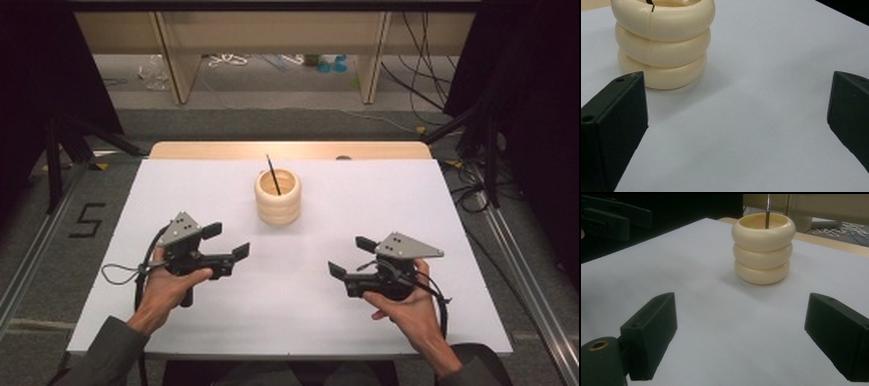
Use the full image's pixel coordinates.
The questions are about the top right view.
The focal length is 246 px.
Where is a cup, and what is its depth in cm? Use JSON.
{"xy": [662, 31], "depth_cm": 21.7}
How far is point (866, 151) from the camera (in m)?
0.078
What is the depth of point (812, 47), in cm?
40.2
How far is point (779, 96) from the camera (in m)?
0.299
